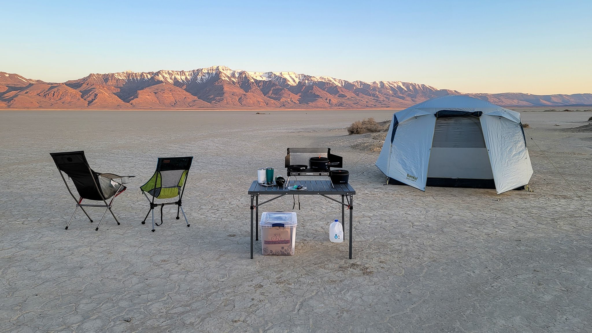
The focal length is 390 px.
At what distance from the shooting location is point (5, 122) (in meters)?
41.2

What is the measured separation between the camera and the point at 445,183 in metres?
8.84

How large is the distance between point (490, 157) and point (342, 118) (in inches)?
2033

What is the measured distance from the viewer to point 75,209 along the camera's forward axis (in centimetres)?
659

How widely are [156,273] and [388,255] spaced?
266 centimetres

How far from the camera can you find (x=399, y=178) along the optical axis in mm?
8758

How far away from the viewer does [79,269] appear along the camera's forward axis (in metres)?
4.27

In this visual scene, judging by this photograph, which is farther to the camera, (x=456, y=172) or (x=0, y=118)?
(x=0, y=118)

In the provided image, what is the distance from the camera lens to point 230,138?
2234 cm

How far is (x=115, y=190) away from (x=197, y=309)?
3510mm

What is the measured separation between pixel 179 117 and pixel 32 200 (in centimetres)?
5527

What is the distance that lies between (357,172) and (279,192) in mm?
6436

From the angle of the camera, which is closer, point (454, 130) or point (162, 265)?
point (162, 265)

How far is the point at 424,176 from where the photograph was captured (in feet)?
26.8

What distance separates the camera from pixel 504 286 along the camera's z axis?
396 cm

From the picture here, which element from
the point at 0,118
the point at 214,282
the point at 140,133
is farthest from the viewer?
the point at 0,118

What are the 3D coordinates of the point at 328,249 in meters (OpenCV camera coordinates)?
(0.41, 1.04, 4.95)

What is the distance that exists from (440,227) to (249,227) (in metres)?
2.84

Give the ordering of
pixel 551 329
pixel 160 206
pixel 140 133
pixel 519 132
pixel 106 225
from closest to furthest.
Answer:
pixel 551 329, pixel 106 225, pixel 160 206, pixel 519 132, pixel 140 133

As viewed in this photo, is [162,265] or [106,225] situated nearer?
[162,265]

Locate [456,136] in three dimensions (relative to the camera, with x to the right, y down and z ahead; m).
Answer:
(3.69, -0.70, 9.02)

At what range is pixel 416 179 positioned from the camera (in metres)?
8.30

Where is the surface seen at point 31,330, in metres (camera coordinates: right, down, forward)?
(-2.11, 1.31, 3.14)
